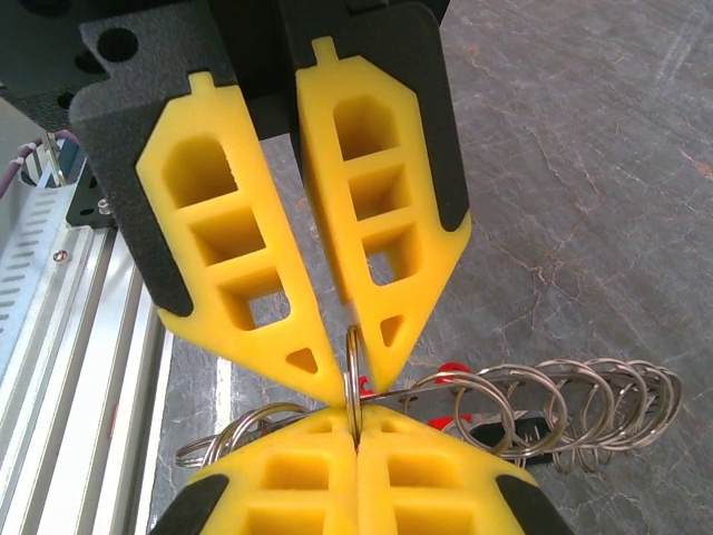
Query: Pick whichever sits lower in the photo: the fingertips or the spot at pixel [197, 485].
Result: In the photo, the spot at pixel [197, 485] appears lower than the fingertips.
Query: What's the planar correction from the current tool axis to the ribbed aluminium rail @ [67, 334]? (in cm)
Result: The gripper should go 19.6 centimetres to the left and 9.6 centimetres down.
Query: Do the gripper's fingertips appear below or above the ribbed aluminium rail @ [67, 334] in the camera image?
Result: The gripper's fingertips appear below the ribbed aluminium rail @ [67, 334] in the camera image.
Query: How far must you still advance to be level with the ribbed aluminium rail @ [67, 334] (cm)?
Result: Close to 17.0 centimetres.
